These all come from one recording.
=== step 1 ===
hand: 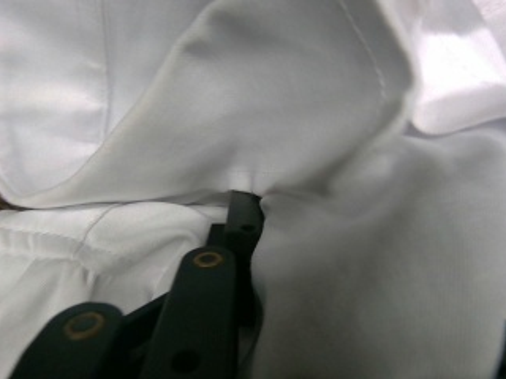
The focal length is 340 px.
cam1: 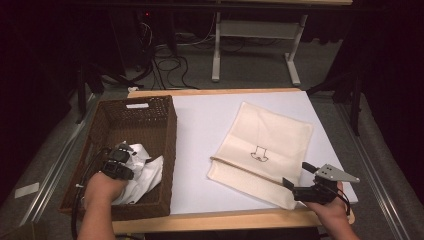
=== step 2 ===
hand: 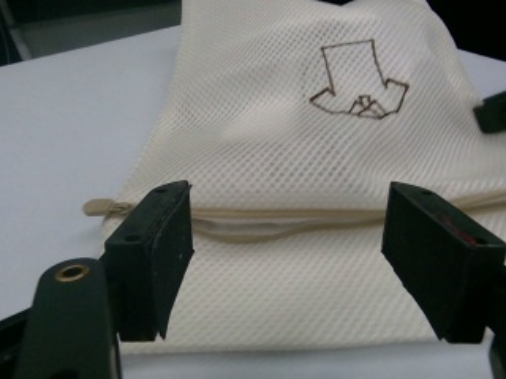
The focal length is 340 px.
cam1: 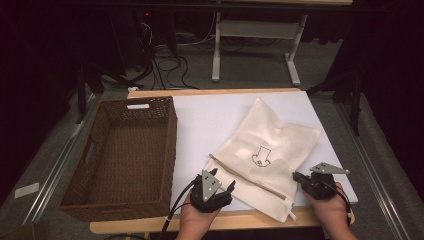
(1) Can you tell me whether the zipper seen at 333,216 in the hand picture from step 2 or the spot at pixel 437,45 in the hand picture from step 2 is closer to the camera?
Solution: zipper seen at 333,216 in the hand picture from step 2
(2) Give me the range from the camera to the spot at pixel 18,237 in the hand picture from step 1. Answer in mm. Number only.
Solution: 126
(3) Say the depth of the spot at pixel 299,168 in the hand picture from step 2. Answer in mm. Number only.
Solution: 189
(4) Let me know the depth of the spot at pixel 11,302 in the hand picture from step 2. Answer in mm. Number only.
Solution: 173
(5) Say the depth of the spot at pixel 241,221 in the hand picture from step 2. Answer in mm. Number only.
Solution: 190
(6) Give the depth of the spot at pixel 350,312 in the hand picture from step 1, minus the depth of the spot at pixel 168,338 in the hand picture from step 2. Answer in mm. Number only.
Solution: -96
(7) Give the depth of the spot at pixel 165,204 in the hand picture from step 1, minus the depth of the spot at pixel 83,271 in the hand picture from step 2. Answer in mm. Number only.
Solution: 52
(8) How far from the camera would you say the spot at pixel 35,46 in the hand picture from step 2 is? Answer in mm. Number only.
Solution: 1355
